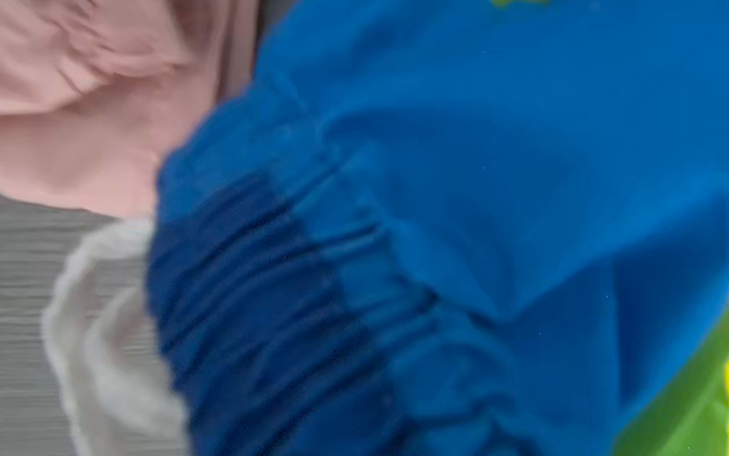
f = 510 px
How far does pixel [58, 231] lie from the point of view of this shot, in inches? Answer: 8 in
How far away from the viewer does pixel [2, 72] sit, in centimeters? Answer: 15 cm
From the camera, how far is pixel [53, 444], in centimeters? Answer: 26 cm
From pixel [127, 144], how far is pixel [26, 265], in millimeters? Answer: 94 mm
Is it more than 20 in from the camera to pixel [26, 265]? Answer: no
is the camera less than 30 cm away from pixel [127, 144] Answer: yes
